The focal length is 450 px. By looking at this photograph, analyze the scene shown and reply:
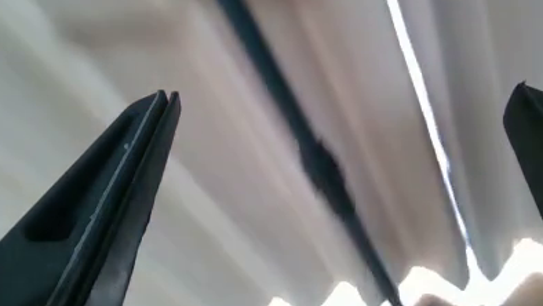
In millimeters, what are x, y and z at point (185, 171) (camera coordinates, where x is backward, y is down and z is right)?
(-720, 28, -135)

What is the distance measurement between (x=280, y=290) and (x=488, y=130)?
591 millimetres

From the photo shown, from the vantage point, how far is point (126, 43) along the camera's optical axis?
528mm

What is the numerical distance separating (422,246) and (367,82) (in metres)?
0.512

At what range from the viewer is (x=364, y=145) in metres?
0.728

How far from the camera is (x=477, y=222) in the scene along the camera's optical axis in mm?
925

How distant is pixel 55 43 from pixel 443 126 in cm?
55.9

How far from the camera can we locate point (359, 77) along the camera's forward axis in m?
0.621

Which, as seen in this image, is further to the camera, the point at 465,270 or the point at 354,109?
the point at 465,270

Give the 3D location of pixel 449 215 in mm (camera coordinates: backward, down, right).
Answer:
(-902, 129, 366)

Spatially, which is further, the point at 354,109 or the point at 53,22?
the point at 354,109

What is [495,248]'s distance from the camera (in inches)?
39.71

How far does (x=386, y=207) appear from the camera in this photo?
865 millimetres

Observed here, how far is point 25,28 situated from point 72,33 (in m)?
0.047

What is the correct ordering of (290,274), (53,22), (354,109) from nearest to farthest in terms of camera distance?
(53,22) → (354,109) → (290,274)

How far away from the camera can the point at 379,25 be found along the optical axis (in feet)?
1.830

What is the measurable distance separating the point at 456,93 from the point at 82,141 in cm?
54.8

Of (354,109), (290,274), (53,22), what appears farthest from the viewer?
(290,274)

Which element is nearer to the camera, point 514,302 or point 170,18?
point 170,18

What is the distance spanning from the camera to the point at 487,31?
574 millimetres

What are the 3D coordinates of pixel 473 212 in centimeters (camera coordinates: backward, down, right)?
(-89.5, 12.3, 41.3)

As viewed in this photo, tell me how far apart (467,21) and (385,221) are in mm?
458

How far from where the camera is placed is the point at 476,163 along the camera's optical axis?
777mm
